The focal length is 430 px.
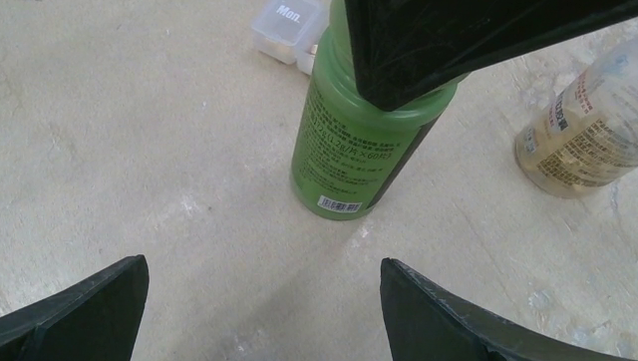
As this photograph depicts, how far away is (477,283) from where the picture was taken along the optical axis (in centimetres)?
21.4

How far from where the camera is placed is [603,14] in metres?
0.076

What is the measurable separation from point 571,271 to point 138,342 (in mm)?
212

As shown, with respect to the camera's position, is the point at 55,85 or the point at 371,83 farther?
the point at 55,85

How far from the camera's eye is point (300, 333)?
0.189 meters

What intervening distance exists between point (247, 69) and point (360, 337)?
15.9cm

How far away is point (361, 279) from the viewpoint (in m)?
0.205

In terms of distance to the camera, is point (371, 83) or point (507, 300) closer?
point (371, 83)

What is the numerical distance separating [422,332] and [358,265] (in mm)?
102

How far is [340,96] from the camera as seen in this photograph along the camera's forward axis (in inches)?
5.61

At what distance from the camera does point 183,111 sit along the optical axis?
9.07 inches

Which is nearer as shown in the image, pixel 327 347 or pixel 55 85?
pixel 327 347

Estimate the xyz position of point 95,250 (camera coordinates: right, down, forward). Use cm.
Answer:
(-10.3, 3.2, 18.9)

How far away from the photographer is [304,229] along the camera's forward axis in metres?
0.211

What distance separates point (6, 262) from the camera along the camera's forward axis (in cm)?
17.9

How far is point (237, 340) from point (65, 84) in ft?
0.546

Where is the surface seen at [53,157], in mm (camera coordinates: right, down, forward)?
(-134, -12, 206)
